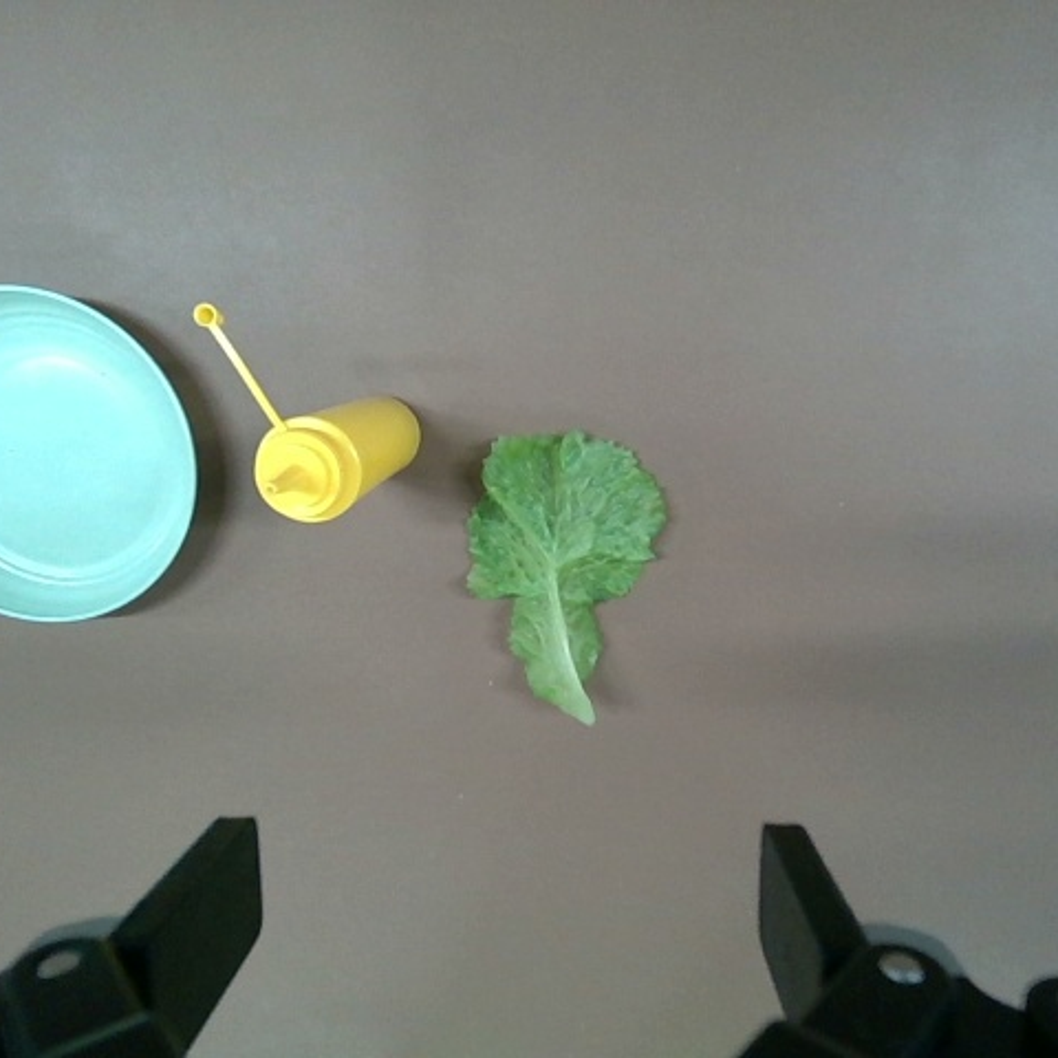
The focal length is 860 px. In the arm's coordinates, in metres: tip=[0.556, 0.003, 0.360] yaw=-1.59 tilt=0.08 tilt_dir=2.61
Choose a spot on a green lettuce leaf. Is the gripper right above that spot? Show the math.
Green lettuce leaf: at (571, 516)
Going straight down, the gripper lands at: (573, 525)
Offset right in the picture: about -0.001 m
Offset up in the picture: about 0.005 m
Picture right, in the arm's axes = (cos(yaw), sin(yaw)) = (cos(-1.59), sin(-1.59)) = (-0.019, -1.000)
Picture up, in the arm's axes = (-sin(yaw), cos(yaw)) = (1.000, -0.019)
Move = offset right * picture right + offset up * picture up = -0.001 * (-0.019, -1.000) + 0.005 * (1.000, -0.019) = (0.005, 0.001) m
New position = tip + move = (0.556, 0.003) + (0.005, 0.001) = (0.561, 0.004) m
Distance to move = sqrt(0.005^2 + 0.001^2) = 0.005 m
Lined up (within 0.02 m)? 0.005 < 0.02, so yes
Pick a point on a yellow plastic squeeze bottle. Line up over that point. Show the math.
Yellow plastic squeeze bottle: at (320, 461)
Going straight down, the gripper lands at: (573, 525)
Offset right in the picture: about -0.103 m
Offset up in the picture: about 0.052 m
Picture right, in the arm's axes = (cos(yaw), sin(yaw)) = (cos(-1.59), sin(-1.59)) = (-0.019, -1.000)
Picture up, in the arm's axes = (-sin(yaw), cos(yaw)) = (1.000, -0.019)
Move = offset right * picture right + offset up * picture up = -0.103 * (-0.019, -1.000) + 0.052 * (1.000, -0.019) = (0.054, 0.102) m
New position = tip + move = (0.556, 0.003) + (0.054, 0.102) = (0.610, 0.105) m
Distance to move = sqrt(0.054^2 + 0.102^2) = 0.115 m
Lined up before the move (within 0.02 m)? 0.115 >= 0.02, so no
